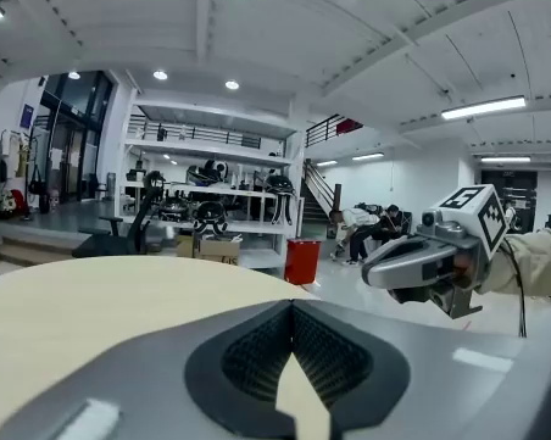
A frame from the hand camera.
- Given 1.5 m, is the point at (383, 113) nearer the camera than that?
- No
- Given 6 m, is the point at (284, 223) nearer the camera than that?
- Yes
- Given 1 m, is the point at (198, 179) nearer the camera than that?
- No
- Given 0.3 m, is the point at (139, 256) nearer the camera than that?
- No
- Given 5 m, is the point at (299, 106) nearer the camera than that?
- Yes
